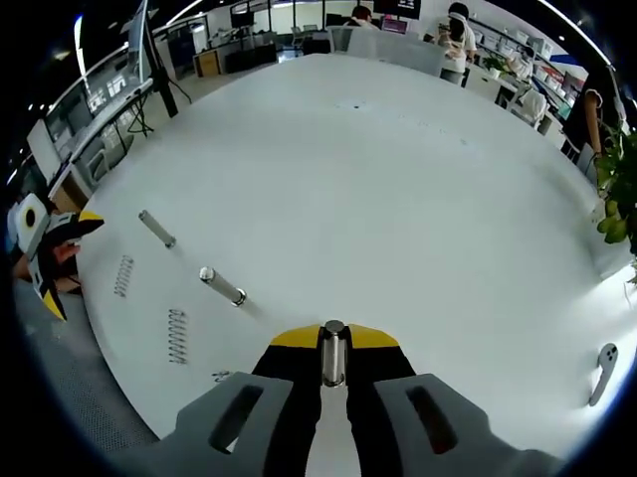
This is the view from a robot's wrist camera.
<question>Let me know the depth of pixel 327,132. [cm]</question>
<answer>Maybe 30.4 cm.</answer>
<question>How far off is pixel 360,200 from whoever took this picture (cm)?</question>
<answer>The depth is 22.7 cm.</answer>
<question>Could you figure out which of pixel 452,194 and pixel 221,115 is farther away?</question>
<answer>Probably pixel 221,115.</answer>
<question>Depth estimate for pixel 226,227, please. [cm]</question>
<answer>It's roughly 20.9 cm from the lens.</answer>
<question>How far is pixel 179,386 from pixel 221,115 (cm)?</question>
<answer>Straight line: 48.4 cm.</answer>
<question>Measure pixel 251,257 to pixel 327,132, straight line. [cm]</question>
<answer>Estimated: 22.8 cm.</answer>
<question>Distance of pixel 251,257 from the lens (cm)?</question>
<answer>Pixel 251,257 sits about 19.0 cm away.</answer>
